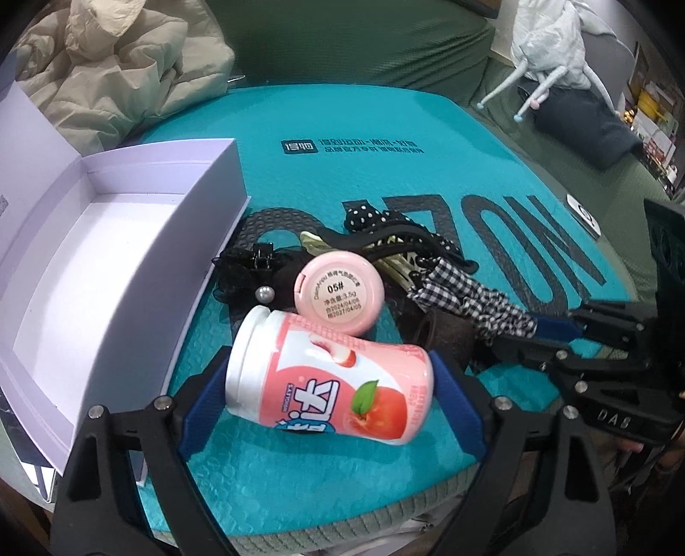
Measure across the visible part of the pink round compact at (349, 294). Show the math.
Physical size ~ 4.7 cm
Edges: (299, 273), (381, 308)
Apparent size = sqrt((381 - 299)**2 + (308 - 273)**2) = 89 px
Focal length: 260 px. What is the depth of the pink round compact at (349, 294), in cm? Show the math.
Distance = focal length * physical size / apparent size = 260 * 4.7 / 89 = 13.7 cm
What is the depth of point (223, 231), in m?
0.172
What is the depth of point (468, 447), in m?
0.063
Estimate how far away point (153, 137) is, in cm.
29.2
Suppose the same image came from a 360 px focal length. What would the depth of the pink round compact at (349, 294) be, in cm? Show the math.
Distance = focal length * physical size / apparent size = 360 * 4.7 / 89 = 19.0 cm
